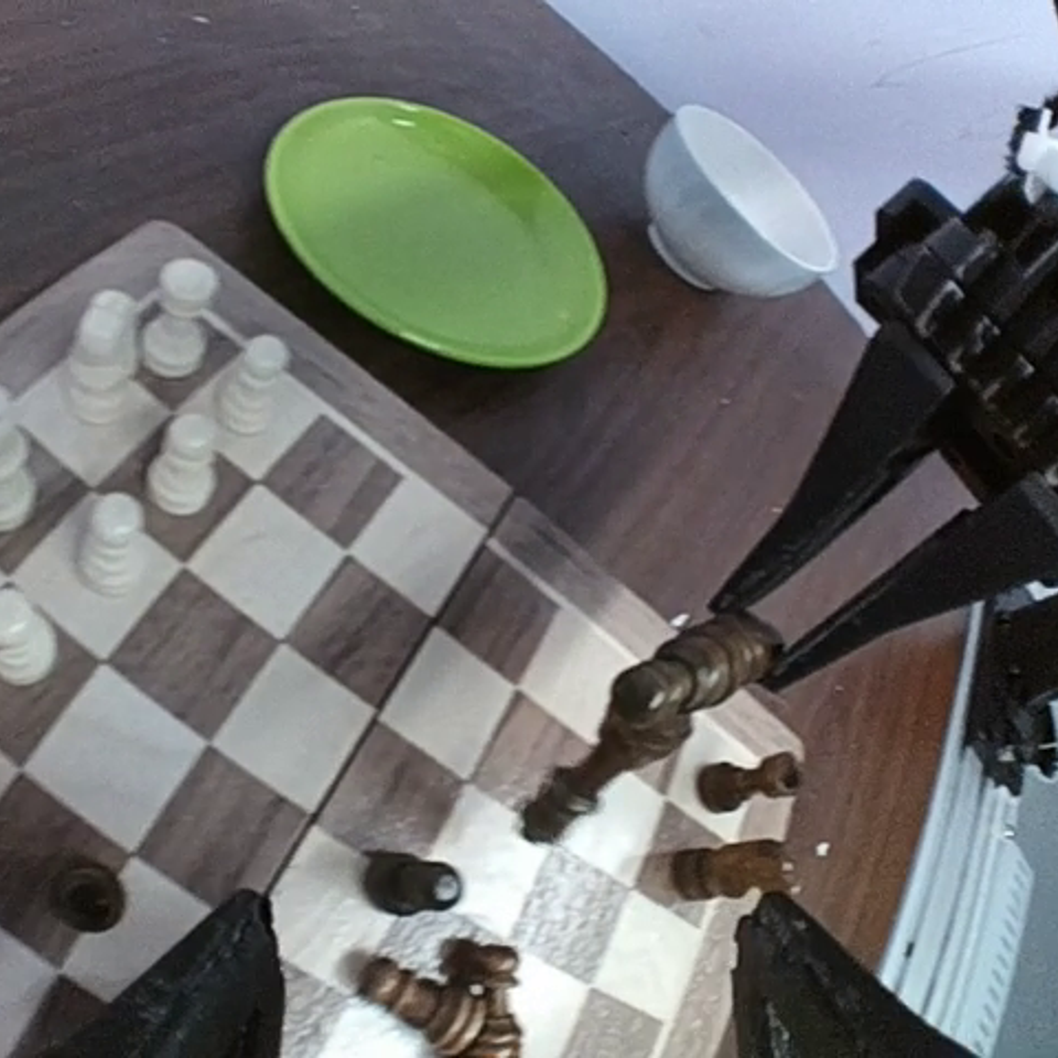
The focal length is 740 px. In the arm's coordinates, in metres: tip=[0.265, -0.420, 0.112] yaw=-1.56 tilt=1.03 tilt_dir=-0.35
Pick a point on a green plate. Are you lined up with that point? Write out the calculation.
Green plate: pixel (428, 228)
Spot straight below the gripper: (342, 927)
Offset right in the image ≈ 0.009 m
Offset up in the image ≈ 0.255 m
Image right, in the arm's axes = (cos(yaw), sin(yaw)) = (cos(-1.56), sin(-1.56)) = (0.011, -1.000)
Image up, in the arm's axes = (-sin(yaw), cos(yaw)) = (1.000, 0.011)
Move = offset right × image right + offset up × image up = 0.009 × (0.011, -1.000) + 0.255 × (1.000, 0.011) = (0.255, -0.006) m
Target = tip + move = (0.265, -0.420) + (0.255, -0.006) = (0.520, -0.426) m
Distance to move = √(0.255² + (-0.006)²) = 0.255 m
Lined up (within 0.02 m)? 0.255 ≥ 0.02, so no
